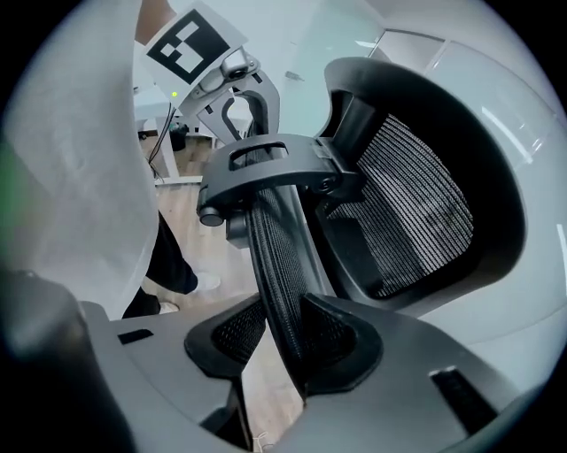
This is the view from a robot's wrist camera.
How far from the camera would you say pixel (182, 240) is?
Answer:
29.9 inches
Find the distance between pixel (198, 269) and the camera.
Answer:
28.3 inches
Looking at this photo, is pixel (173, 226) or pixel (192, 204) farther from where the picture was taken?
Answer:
pixel (192, 204)
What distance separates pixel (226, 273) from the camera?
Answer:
30.6 inches
